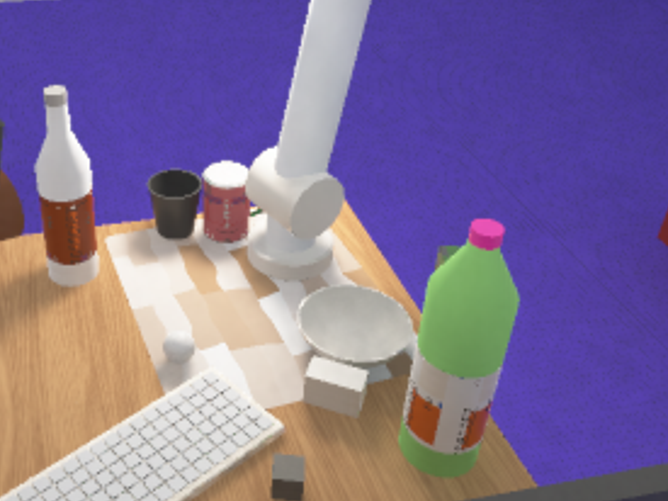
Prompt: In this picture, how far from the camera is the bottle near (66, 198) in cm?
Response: 107

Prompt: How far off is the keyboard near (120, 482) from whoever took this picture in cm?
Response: 89

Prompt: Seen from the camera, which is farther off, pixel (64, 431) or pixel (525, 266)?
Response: pixel (525, 266)

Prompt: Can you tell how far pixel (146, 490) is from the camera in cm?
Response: 89

